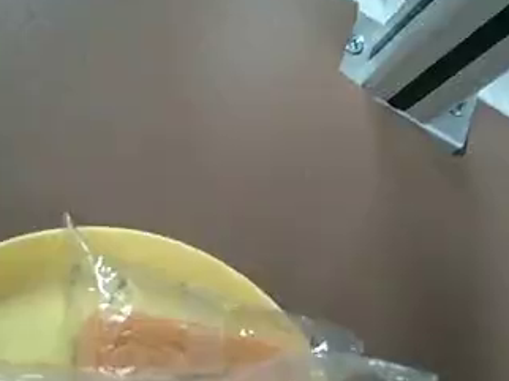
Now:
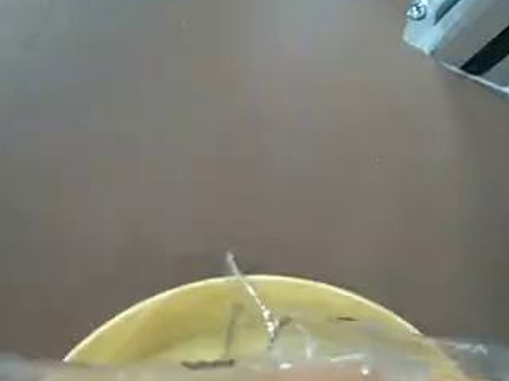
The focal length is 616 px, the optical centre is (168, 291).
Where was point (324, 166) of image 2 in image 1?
[258, 174]
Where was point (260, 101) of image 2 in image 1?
[206, 109]
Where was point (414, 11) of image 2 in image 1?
[352, 46]
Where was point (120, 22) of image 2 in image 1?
[86, 22]
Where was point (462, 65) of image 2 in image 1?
[389, 99]
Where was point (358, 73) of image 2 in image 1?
[297, 95]
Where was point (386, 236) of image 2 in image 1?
[307, 243]
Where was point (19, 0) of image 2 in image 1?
out of view
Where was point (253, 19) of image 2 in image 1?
[208, 35]
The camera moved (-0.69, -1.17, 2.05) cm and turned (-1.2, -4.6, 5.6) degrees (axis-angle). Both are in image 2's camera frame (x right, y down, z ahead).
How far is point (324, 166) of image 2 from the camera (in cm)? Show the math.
In image 1: (258, 174)
Lens distortion: small
Corrected for the turn = (258, 174) rotated by (1.2, 4.6, -5.6) degrees = (297, 148)
Shift in x = 297 - 324 = -27 px
Pixels from centre = 297 - 168 = 129 px
Depth = (focal length × move right - pixels from centre × move ahead) / shift = (616 × (-0.69) - 129 × 2.05) / (-27) = (-425.04 - 264.45) / (-27) = -689.49 / (-27) = 25.5 cm
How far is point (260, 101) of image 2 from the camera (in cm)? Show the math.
In image 1: (206, 109)
Lens distortion: small
Corrected for the turn = (206, 109) rotated by (1.2, 4.6, -5.6) degrees = (237, 88)
Shift in x = 237 - 260 = -23 px
Pixels from centre = 237 - 168 = 69 px
Depth = (focal length × move right - pixels from centre × move ahead) / shift = (616 × (-0.69) - 69 × 2.05) / (-23) = (-425.04 - 141.45) / (-23) = -566.49 / (-23) = 24.6 cm
